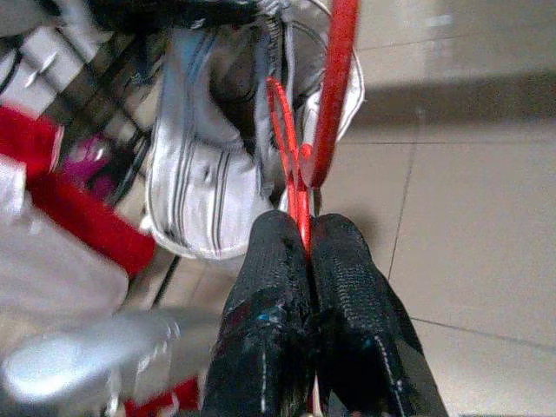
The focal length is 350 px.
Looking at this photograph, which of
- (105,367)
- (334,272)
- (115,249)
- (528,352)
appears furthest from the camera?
(115,249)

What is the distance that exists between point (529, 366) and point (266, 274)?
881 mm

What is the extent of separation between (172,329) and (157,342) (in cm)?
2.5

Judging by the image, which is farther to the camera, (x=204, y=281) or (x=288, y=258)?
(x=204, y=281)

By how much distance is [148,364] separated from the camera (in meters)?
0.363

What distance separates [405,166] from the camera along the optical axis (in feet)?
3.489

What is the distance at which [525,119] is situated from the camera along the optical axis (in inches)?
39.46

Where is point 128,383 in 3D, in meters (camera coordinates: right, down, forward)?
(-0.150, 0.177, 0.344)

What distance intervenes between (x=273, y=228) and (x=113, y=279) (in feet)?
3.494

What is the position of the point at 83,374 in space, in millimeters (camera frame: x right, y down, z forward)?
(-176, 152, 311)

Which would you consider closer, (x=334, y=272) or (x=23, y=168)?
(x=334, y=272)

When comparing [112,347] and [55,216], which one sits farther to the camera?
[55,216]

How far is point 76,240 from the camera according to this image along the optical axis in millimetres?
891

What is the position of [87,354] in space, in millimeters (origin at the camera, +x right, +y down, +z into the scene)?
(-180, 139, 324)

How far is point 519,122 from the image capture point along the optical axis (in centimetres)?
100.2

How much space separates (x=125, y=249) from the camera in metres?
1.024

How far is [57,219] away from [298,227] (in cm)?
94.7

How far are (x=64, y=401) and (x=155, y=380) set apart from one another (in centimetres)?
9.2

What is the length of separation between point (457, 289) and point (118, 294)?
950 millimetres

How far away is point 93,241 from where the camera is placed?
3.073 feet

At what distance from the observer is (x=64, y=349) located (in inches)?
12.57

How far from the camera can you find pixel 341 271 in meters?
0.066

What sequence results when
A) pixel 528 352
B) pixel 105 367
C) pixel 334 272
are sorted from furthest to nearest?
pixel 528 352 > pixel 105 367 > pixel 334 272
